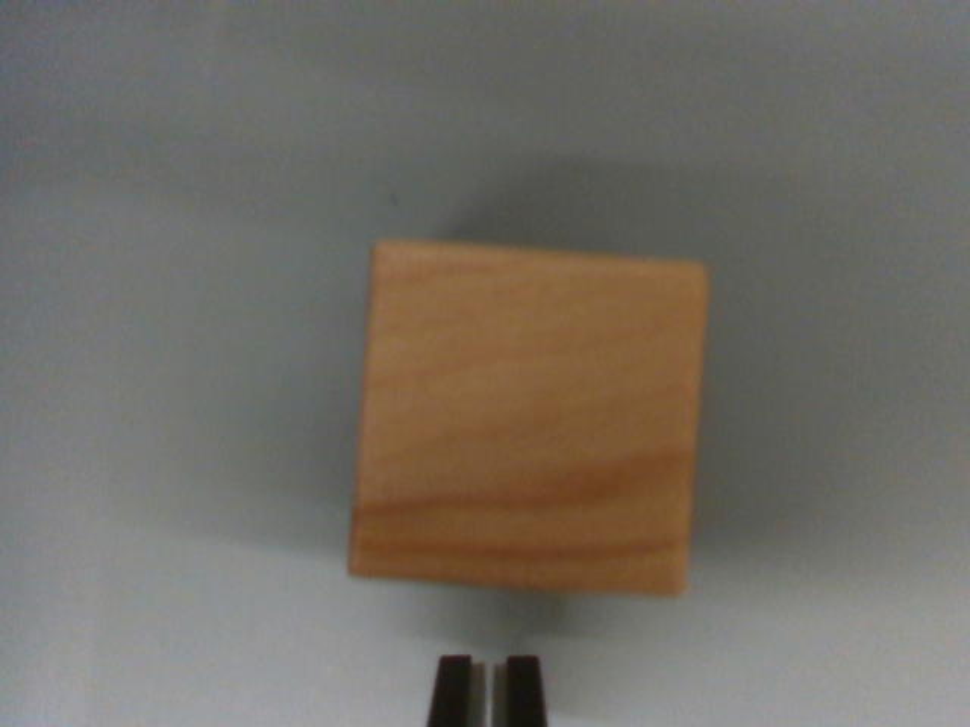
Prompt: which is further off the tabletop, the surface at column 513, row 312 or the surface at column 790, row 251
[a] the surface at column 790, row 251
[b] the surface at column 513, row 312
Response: [b]

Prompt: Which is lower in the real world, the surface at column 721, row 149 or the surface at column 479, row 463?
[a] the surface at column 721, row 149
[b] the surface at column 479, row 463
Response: [a]

